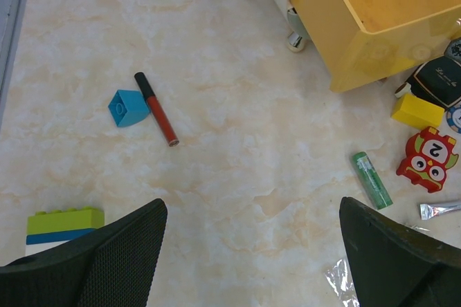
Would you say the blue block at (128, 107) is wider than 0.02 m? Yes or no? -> Yes.
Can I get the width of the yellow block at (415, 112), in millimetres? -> 33 mm.
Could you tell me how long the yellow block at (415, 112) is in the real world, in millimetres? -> 55 mm.
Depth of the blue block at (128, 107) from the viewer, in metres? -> 0.339 m.
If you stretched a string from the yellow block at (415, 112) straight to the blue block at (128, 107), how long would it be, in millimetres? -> 336 mm.
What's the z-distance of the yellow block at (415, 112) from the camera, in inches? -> 14.0 in.
